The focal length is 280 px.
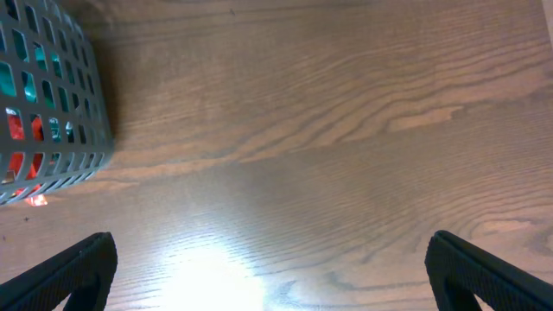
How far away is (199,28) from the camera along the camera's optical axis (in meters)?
0.404

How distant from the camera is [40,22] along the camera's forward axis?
26.7 cm

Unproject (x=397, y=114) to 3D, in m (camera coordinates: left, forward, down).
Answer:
(-0.182, 0.414, -0.059)

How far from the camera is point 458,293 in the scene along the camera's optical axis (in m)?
0.081

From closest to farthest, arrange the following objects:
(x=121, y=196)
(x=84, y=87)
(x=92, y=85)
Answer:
(x=84, y=87) → (x=92, y=85) → (x=121, y=196)

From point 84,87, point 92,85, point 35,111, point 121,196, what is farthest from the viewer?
point 121,196

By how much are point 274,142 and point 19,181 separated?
27.8 centimetres

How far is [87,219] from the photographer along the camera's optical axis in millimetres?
393

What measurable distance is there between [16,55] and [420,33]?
0.480 metres

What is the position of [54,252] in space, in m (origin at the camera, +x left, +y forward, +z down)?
(0.308, 0.391, 0.139)

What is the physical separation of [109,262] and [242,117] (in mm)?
326

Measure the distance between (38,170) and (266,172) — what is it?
0.834 feet

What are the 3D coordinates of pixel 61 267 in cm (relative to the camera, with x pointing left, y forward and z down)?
(5.2, 6.9, 2.8)

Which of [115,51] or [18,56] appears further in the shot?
[115,51]

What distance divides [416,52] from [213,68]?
30.1 centimetres

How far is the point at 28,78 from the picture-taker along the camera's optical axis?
9.35 inches

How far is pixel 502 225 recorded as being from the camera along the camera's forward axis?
1.372 ft

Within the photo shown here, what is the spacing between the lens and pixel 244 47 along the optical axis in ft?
1.334

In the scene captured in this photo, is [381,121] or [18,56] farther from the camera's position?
[381,121]

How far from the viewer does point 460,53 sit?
1.379ft

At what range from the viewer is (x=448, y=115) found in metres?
0.418

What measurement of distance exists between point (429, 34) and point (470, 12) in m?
0.075

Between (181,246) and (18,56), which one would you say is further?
(181,246)
